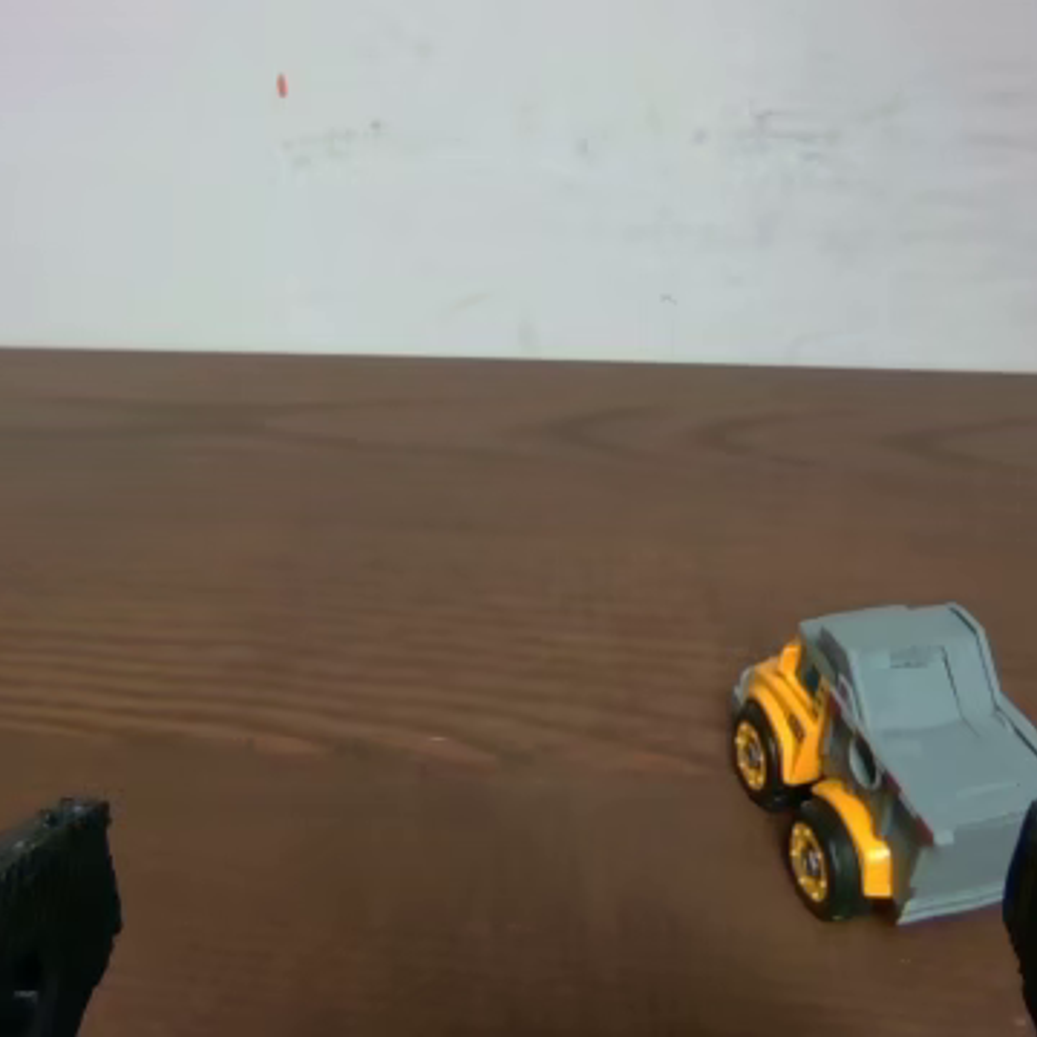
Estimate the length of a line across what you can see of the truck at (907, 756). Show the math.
Physical span: about 7.4 cm
Opposite edges: (788, 837), (1000, 693)
Span in the image = sqrt((1000 - 788)^2 + (837 - 693)^2) = 256 px
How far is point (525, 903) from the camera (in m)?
0.28
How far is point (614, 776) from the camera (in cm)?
32.1
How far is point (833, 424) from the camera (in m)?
0.54
